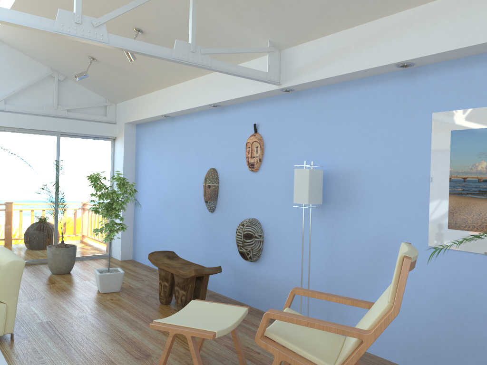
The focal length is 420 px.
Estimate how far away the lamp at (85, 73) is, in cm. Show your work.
Edges: (94, 58), (77, 81)
True span ≈ 37.2 cm
Span in the image = √((94 - 77)² + (81 - 58)²) = 29 px
Distance from the camera = focal length × true span / span in the image = 420 × 37.2 / 29 = 538.8 cm
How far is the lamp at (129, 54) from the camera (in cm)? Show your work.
Edges: (138, 28), (130, 62)
True span ≈ 36.7 cm
Span in the image = √((138 - 130)² + (62 - 28)²) = 35 px
Distance from the camera = focal length × true span / span in the image = 420 × 36.7 / 35 = 440.4 cm
